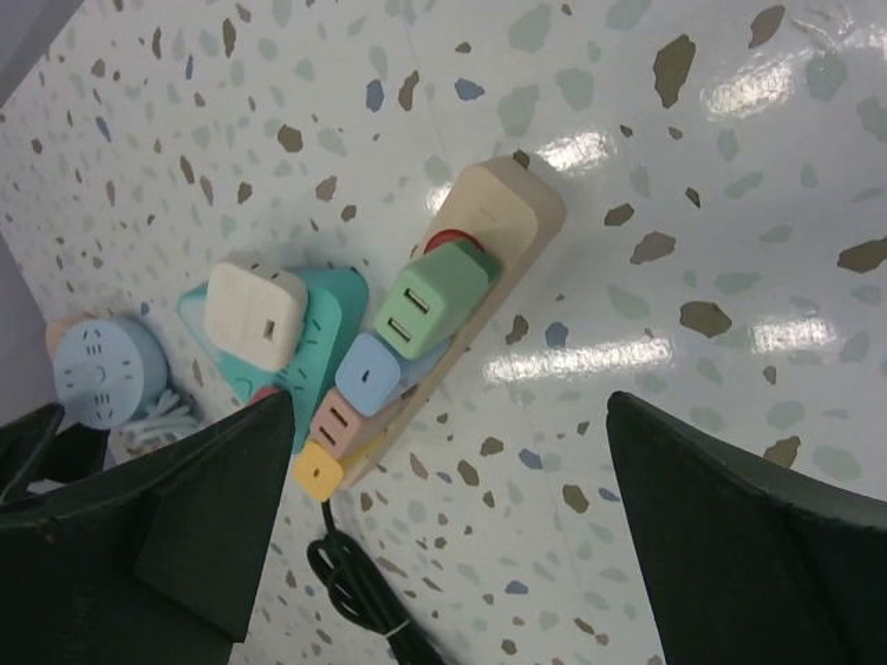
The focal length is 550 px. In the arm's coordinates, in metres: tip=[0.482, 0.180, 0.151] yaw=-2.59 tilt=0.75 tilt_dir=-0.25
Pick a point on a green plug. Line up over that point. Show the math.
Green plug: pixel (441, 287)
Going straight down, the gripper lands at: (609, 292)
Offset right in the image ≈ -0.044 m
Offset up in the image ≈ 0.013 m
Image right, in the arm's axes = (cos(yaw), sin(yaw)) = (cos(-2.59), sin(-2.59)) = (-0.852, -0.524)
Image up, in the arm's axes = (-sin(yaw), cos(yaw)) = (0.524, -0.852)
Move = offset right * image right + offset up * image up = -0.044 * (-0.852, -0.524) + 0.013 * (0.524, -0.852) = (0.044, 0.012) m
New position = tip + move = (0.482, 0.180) + (0.044, 0.012) = (0.526, 0.192) m
Distance to move = sqrt(0.044^2 + 0.012^2) = 0.046 m
Lined up to begin with (within 0.02 m)? 0.046 >= 0.02, so no
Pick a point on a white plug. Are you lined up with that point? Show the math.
White plug: pixel (257, 301)
Going straight down, the gripper lands at: (609, 292)
Offset right in the image ≈ -0.181 m
Offset up in the image ≈ -0.019 m
Image right, in the arm's axes = (cos(yaw), sin(yaw)) = (cos(-2.59), sin(-2.59)) = (-0.852, -0.524)
Image up, in the arm's axes = (-sin(yaw), cos(yaw)) = (0.524, -0.852)
Move = offset right * image right + offset up * image up = -0.181 * (-0.852, -0.524) + (-0.019) * (0.524, -0.852) = (0.144, 0.111) m
New position = tip + move = (0.482, 0.180) + (0.144, 0.111) = (0.626, 0.291) m
Distance to move = sqrt(0.144^2 + 0.111^2) = 0.182 m
Lined up (within 0.02 m)? 0.182 >= 0.02, so no
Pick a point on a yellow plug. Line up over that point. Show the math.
Yellow plug: pixel (319, 471)
Going straight down, the gripper lands at: (609, 292)
Offset right in the image ≈ -0.132 m
Offset up in the image ≈ -0.109 m
Image right, in the arm's axes = (cos(yaw), sin(yaw)) = (cos(-2.59), sin(-2.59)) = (-0.852, -0.524)
Image up, in the arm's axes = (-sin(yaw), cos(yaw)) = (0.524, -0.852)
Move = offset right * image right + offset up * image up = -0.132 * (-0.852, -0.524) + (-0.109) * (0.524, -0.852) = (0.055, 0.162) m
New position = tip + move = (0.482, 0.180) + (0.055, 0.162) = (0.537, 0.342) m
Distance to move = sqrt(0.055^2 + 0.162^2) = 0.171 m
Lined up to begin with (within 0.02 m)? 0.171 >= 0.02, so no
